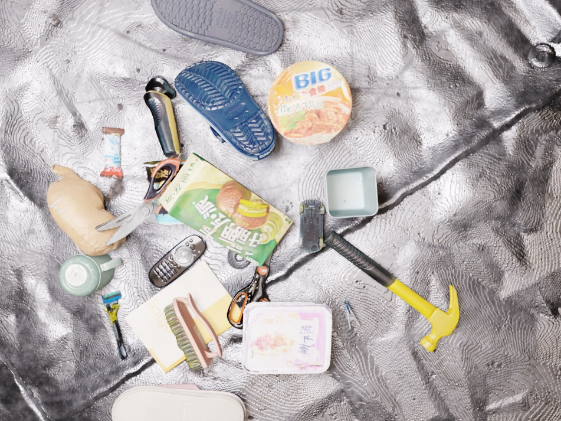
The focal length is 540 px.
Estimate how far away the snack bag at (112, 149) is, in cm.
109.6
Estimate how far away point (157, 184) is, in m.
0.997
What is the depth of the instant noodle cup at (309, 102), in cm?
101.6
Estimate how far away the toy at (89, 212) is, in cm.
104.9
